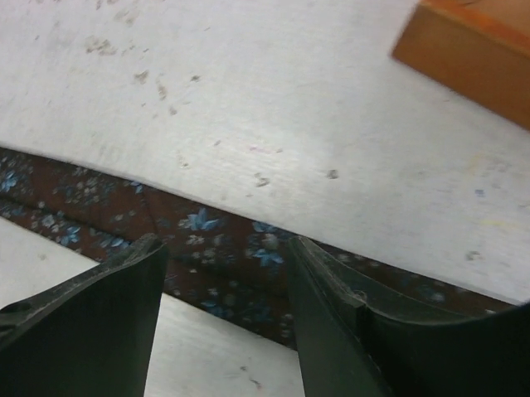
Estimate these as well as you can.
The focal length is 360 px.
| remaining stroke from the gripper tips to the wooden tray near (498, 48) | 5.3 centimeters |
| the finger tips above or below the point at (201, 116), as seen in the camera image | below |
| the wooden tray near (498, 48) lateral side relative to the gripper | right |
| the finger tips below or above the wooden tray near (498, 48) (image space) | below |
